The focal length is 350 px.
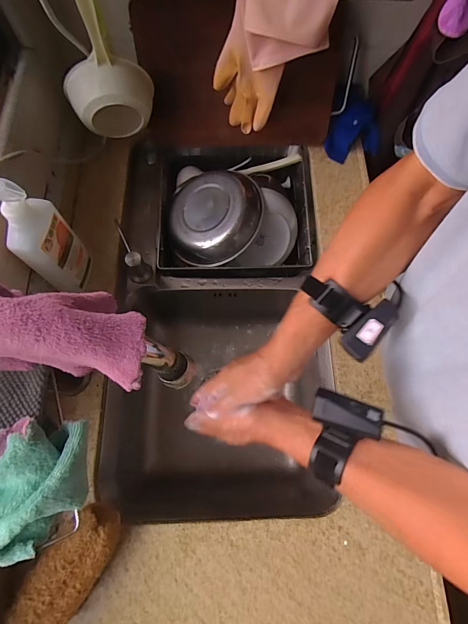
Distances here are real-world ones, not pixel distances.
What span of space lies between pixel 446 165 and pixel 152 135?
60.5 centimetres

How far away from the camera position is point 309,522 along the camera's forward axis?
51.4 centimetres

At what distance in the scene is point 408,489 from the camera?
318mm

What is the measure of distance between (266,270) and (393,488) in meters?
0.429

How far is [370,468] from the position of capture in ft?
1.113

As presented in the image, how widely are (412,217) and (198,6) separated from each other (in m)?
0.531

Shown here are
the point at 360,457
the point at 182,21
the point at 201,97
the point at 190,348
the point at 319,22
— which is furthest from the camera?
the point at 190,348

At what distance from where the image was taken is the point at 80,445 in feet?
1.002

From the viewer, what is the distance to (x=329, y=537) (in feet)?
1.667

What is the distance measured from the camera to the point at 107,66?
1.745 feet

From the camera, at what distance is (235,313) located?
0.788 metres

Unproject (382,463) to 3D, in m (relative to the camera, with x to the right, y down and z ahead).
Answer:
(0.144, 0.146, 0.339)

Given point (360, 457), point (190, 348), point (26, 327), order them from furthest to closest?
point (190, 348)
point (360, 457)
point (26, 327)

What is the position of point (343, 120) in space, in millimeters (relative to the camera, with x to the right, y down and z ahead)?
(220, -387, 677)

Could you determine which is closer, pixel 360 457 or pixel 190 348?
pixel 360 457

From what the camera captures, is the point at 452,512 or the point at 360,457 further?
the point at 360,457

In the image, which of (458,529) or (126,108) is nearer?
(458,529)

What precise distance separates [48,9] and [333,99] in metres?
0.475

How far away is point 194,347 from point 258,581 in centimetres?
44.2

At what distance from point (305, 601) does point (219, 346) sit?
0.469 metres

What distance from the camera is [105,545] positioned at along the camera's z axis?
0.447 meters

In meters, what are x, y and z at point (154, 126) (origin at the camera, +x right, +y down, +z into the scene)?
(-0.162, -0.382, 0.695)

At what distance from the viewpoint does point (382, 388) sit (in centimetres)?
57.0
